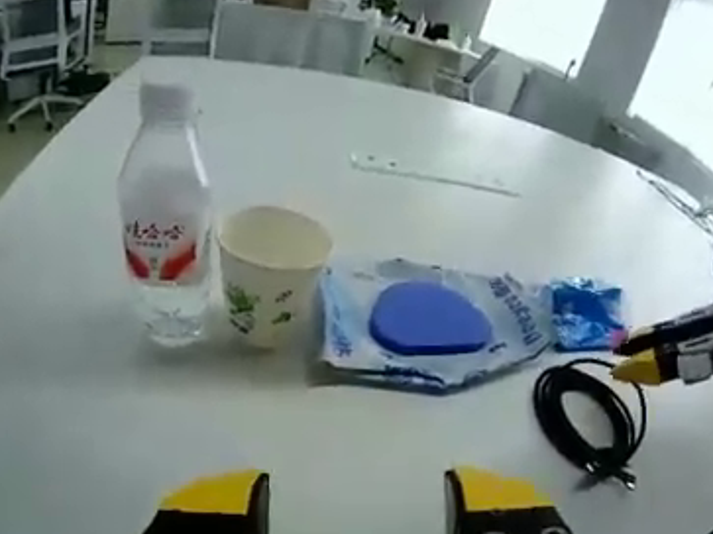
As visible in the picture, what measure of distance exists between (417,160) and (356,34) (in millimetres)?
758

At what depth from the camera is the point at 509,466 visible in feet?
0.83

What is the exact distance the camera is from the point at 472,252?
0.47 meters

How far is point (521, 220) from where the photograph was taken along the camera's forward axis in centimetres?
58.1

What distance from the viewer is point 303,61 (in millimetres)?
1134

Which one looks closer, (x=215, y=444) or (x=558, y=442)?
(x=215, y=444)

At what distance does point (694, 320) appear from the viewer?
11.05 inches

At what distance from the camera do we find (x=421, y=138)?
2.495ft

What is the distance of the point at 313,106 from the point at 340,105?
78mm

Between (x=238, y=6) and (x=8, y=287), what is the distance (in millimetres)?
1085

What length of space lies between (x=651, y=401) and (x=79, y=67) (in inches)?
160.08

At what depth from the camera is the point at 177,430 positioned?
220 millimetres

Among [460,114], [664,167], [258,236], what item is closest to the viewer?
[258,236]

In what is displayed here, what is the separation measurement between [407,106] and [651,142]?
2.46m

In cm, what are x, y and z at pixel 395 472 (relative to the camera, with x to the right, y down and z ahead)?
(2.5, 12.7, 23.5)

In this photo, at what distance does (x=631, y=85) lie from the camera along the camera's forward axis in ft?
7.87

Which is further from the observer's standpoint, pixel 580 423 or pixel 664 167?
pixel 664 167

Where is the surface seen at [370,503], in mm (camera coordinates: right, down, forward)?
(8, 137, 214)

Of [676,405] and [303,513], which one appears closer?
[303,513]

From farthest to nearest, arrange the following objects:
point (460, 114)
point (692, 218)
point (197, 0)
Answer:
point (197, 0), point (692, 218), point (460, 114)

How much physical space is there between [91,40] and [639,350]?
4218 millimetres

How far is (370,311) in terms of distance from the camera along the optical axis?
0.33m

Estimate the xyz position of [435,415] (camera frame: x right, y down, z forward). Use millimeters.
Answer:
(56, 104, 277)
